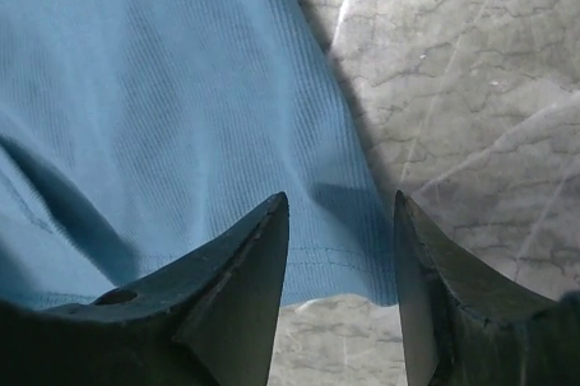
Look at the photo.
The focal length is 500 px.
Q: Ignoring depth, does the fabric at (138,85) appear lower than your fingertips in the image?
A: no
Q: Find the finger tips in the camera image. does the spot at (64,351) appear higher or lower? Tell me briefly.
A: The spot at (64,351) is lower in the camera image.
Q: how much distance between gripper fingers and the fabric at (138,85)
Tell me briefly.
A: roughly 8.7 cm
